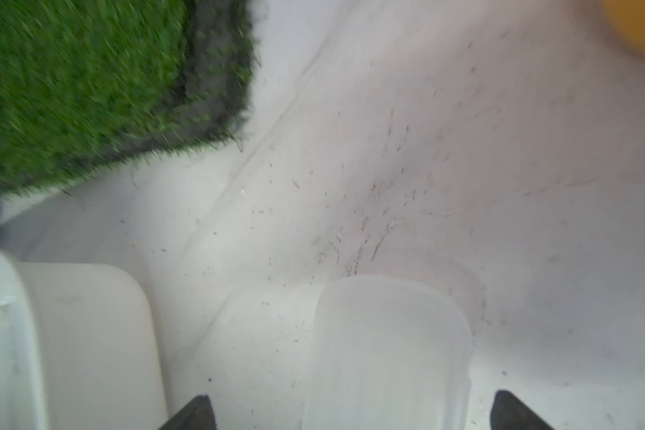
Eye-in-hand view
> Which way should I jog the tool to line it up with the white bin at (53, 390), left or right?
left
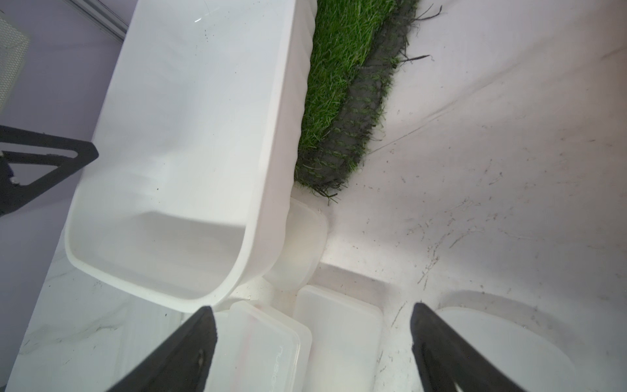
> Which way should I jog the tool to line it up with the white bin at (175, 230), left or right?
left
